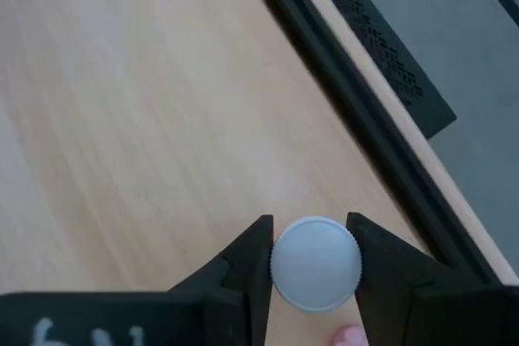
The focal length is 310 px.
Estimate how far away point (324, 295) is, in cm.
8.6
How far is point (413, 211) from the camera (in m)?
0.19
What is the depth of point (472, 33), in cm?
131.3
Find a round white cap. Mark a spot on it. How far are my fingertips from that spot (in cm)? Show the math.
Where the fingertips would meet: pixel (306, 227), depth ≈ 10.9 cm
Round white cap: pixel (315, 262), depth ≈ 8.7 cm
Ahead = object depth - fingertip depth = 8.7 - 10.9 = -2.2 cm
Right of the fingertips ≈ 0.1 cm
Down from the fingertips ≈ 0.6 cm
Total distance = √(ahead² + right² + down²) = √((-2.2)² + 0.1² + 0.6²) = 2.3 cm
